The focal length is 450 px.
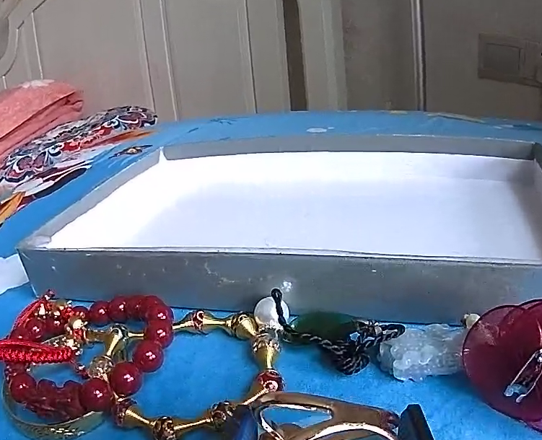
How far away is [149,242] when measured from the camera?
265 mm

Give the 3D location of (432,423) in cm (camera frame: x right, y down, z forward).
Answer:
(5.0, 6.2, 12.1)

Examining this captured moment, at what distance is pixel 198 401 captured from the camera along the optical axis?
0.477ft

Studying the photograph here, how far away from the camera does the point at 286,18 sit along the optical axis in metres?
0.87

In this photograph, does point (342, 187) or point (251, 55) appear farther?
point (251, 55)

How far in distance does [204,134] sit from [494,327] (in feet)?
1.40

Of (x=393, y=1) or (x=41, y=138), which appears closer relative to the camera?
(x=393, y=1)

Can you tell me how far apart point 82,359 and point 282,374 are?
0.288ft

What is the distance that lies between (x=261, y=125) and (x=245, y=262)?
1.149 ft

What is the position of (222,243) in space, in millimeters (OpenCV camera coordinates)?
(-27, 13, 249)

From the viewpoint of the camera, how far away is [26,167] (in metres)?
0.76

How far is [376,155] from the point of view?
1.031 ft

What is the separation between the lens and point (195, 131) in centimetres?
51.6

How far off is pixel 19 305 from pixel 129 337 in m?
0.11

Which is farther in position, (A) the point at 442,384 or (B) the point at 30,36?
(B) the point at 30,36

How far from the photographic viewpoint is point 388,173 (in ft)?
1.01

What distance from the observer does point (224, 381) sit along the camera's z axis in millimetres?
153

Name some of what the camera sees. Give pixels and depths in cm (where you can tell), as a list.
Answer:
- grey tray (323, 281): 17.3 cm
- green pendant (323, 327): 16.3 cm
- maroon fabric flower brooch (540, 368): 10.2 cm
- clear stone (417, 357)
